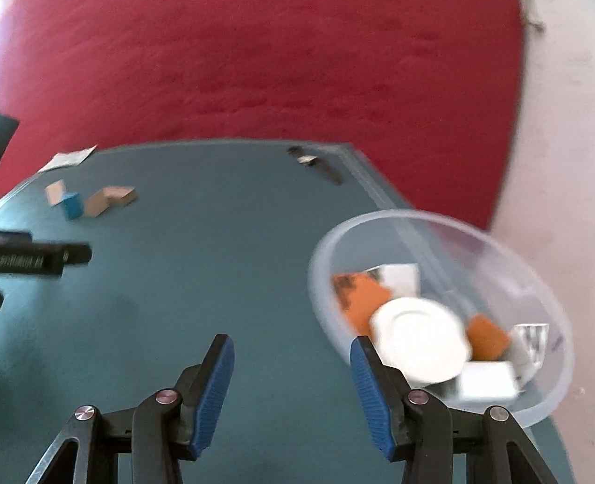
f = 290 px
In this photo, of pixel <72, 310> and pixel <287, 243>, the one closer to the camera is pixel <72, 310>.
In the real scene, pixel <493, 353> and pixel <340, 398> are separated by 10.2 cm, point to point.
The offset in depth of pixel <224, 283> relative to pixel <493, 353> is 7.5 cm.
